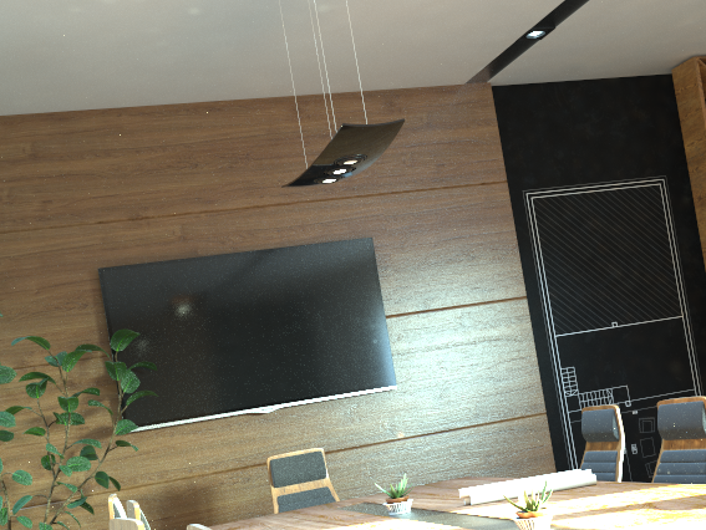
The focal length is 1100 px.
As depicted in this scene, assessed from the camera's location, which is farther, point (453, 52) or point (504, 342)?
point (504, 342)

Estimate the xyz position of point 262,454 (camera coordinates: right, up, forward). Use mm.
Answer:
(-659, -1373, 7917)

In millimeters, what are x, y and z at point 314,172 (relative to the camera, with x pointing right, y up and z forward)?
(-190, 456, 5580)

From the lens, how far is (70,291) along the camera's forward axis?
25.4 feet

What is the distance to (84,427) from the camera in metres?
7.59

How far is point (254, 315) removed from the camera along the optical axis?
8.01 m

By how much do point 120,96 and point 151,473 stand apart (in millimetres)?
2616

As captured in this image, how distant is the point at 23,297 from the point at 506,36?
379 centimetres

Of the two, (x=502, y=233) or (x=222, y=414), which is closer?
(x=222, y=414)

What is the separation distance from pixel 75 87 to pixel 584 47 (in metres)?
3.72

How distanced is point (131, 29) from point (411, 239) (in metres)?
2.84

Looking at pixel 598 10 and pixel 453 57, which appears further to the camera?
pixel 453 57

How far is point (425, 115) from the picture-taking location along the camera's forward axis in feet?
28.7

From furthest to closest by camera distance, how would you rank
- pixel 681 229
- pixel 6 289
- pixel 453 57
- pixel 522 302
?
pixel 681 229 → pixel 522 302 → pixel 453 57 → pixel 6 289

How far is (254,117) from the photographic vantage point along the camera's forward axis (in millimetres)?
8338

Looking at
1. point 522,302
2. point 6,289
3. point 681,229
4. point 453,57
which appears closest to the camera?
point 6,289

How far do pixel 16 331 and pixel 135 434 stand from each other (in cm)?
106

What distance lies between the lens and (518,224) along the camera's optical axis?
29.3 ft

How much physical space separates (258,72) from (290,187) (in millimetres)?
1966

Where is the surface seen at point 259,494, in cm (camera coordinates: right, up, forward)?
(-68, -166, 786)

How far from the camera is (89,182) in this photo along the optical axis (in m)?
7.89

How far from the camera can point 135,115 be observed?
8074 millimetres

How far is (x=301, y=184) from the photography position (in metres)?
5.92
